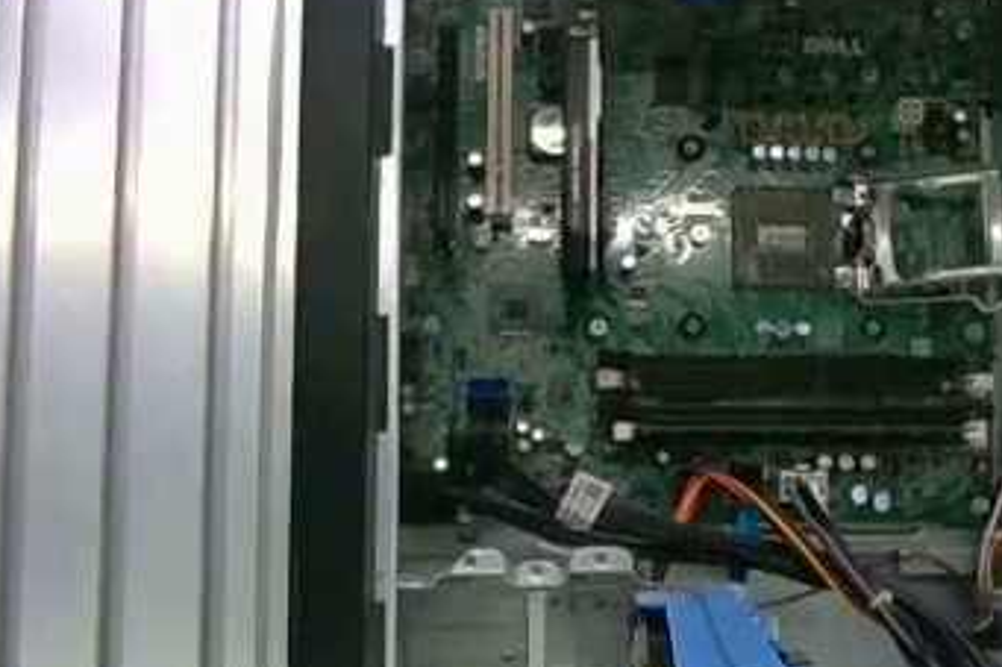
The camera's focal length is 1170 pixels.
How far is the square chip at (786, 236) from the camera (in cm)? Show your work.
Actual span ≈ 4.3 cm
Edges: (736, 236), (838, 236)
Span in pixels = 838 - 736 = 102 px
Distance = focal length * actual span / span in pixels = 1170 * 4.3 / 102 = 49.3 cm
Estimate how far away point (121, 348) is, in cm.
47.4
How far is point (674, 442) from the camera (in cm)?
46.3
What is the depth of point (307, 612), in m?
0.300
